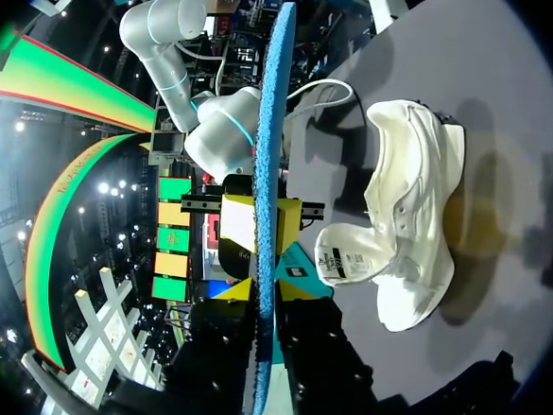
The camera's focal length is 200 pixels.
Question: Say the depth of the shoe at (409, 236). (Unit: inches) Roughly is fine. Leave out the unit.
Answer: 6

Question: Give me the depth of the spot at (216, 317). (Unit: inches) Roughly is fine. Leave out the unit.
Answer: 3

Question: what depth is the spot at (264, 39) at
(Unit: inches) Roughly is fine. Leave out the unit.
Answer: 76

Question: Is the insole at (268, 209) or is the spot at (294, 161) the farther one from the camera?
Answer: spot at (294, 161)

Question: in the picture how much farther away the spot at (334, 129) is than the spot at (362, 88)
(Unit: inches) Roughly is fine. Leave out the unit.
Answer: 6

